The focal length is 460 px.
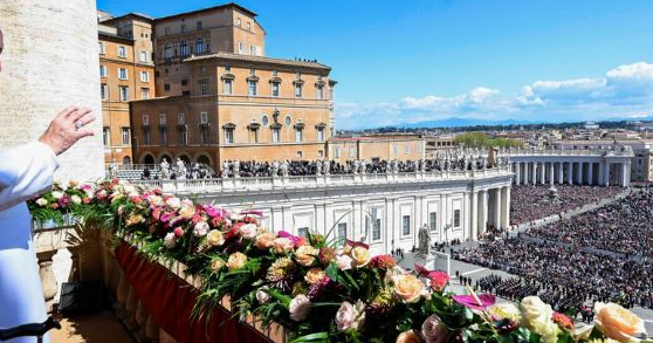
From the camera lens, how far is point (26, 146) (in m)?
2.06

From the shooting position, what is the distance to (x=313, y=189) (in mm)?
31574

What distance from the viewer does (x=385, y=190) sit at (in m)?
36.1

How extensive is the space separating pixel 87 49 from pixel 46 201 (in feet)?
22.4

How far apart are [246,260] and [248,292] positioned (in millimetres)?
320

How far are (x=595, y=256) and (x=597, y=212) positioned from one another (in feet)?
93.3

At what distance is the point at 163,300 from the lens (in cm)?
515

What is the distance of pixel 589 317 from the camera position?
20926 millimetres

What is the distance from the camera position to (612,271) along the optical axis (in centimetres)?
3163

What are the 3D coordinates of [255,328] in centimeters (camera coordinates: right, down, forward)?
(-55, 120, 350)

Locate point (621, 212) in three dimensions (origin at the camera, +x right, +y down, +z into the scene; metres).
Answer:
(36.41, 5.05, 59.57)

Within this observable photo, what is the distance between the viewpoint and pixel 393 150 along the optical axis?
53093 mm

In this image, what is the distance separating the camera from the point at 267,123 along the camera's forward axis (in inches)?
1587

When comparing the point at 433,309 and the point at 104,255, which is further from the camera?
the point at 104,255

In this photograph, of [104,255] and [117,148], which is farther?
[117,148]

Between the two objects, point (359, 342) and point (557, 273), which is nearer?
point (359, 342)

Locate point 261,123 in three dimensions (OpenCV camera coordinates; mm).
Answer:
(-5709, -4175, 39685)

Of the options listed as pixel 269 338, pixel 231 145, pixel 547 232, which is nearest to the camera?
pixel 269 338

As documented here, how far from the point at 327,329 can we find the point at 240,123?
1424 inches

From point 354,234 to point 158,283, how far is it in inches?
1179

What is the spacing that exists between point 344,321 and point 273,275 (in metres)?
0.96

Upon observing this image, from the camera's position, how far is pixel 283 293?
3.49 meters

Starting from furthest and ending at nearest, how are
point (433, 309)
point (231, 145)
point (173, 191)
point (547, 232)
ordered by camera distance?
point (547, 232), point (231, 145), point (173, 191), point (433, 309)
